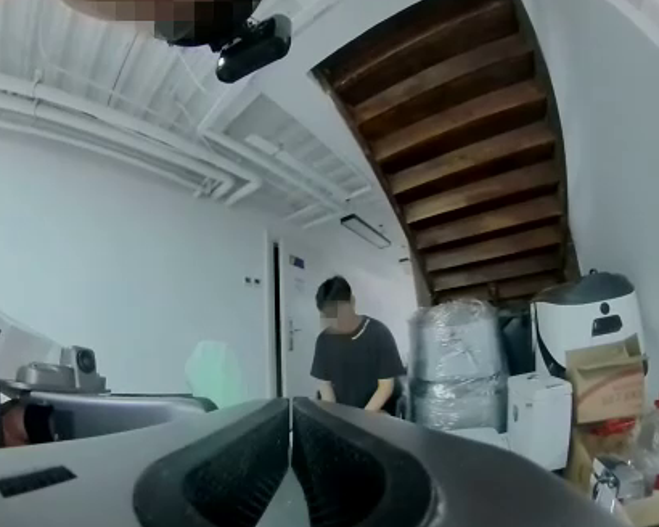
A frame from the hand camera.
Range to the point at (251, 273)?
232 centimetres
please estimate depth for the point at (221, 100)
123 centimetres
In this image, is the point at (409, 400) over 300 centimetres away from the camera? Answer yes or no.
No
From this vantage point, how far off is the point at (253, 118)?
175 centimetres
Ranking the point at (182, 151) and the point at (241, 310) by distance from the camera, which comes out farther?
The point at (241, 310)
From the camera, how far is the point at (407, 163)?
174 centimetres
